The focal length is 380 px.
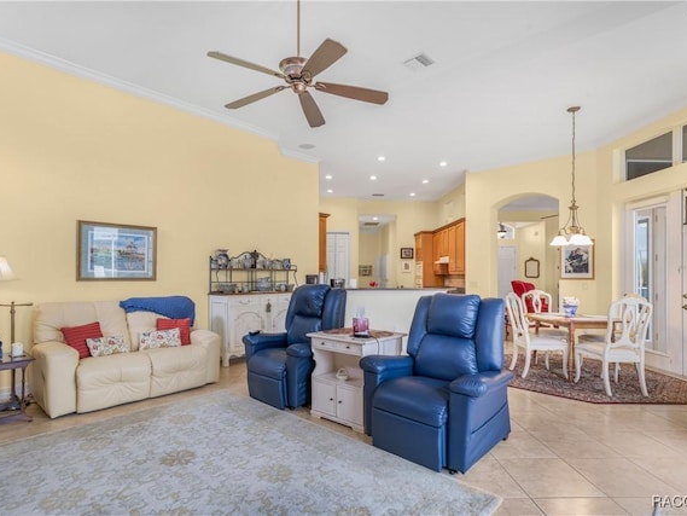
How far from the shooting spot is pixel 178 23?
3.35m

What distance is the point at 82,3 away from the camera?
3.16m

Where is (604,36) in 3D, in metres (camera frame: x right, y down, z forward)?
(2.31, -1.96, 3.27)

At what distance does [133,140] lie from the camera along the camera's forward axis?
15.2 ft

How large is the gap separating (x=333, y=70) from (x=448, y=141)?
2.77 m

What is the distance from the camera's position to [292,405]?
3.56 m

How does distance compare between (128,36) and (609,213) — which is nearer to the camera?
(128,36)

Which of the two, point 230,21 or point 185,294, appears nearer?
point 230,21

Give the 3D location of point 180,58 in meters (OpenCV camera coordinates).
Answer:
(-1.66, -2.03, 3.90)

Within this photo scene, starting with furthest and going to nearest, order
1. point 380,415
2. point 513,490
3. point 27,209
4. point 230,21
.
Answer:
point 27,209
point 230,21
point 380,415
point 513,490

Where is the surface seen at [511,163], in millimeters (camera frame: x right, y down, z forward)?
(3172, -1774, 7008)

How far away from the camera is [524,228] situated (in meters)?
10.9

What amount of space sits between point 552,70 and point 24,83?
5371 mm

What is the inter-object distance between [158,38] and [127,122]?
1387mm

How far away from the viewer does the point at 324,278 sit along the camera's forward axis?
285 inches

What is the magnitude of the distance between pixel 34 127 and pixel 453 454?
4909 mm

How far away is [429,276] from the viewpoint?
389 inches

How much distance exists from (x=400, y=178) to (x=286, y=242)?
325 centimetres

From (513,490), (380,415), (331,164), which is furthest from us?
(331,164)

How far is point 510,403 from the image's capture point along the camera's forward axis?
12.3 feet

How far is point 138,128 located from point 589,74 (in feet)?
16.9

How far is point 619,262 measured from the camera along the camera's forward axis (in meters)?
5.66

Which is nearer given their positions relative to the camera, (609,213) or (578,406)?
(578,406)
